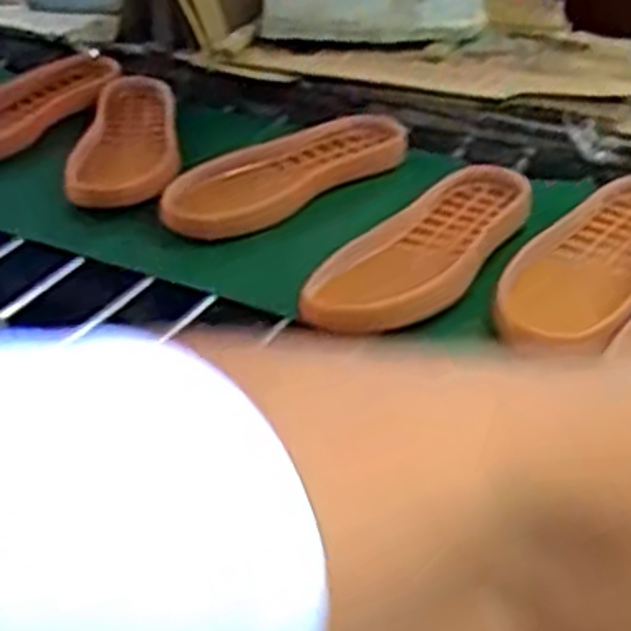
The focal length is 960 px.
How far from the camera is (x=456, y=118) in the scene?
42.52 inches

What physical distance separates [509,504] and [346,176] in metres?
0.859

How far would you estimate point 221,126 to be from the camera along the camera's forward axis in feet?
3.896

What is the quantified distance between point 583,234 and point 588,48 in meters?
0.390

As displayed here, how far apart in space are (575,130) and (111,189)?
0.484m

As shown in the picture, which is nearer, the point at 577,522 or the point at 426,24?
the point at 577,522

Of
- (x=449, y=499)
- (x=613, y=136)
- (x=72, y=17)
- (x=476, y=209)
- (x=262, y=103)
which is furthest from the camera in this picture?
(x=72, y=17)

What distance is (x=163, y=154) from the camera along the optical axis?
97.9 cm

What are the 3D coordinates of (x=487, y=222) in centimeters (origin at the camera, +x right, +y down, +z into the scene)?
(16.0, -8.5, 92.8)

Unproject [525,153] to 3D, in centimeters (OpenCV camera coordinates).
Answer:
(22.4, -17.1, 107.2)

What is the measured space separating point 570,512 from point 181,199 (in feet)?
2.521

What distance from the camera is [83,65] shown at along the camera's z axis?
119.0 cm

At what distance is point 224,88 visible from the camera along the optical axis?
3.884 feet

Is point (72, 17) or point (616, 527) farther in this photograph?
point (72, 17)

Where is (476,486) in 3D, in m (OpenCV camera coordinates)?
(0.033, 0.035, 0.196)

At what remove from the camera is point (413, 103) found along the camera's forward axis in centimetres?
108.0

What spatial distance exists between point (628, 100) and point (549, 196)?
0.120m

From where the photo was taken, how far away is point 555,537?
198 mm

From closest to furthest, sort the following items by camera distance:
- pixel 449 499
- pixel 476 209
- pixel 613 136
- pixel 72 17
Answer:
pixel 449 499 → pixel 476 209 → pixel 613 136 → pixel 72 17

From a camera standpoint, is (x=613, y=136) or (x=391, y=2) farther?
(x=391, y=2)

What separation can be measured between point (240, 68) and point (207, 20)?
206 mm

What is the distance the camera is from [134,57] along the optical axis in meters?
1.251

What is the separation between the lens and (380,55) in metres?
1.151
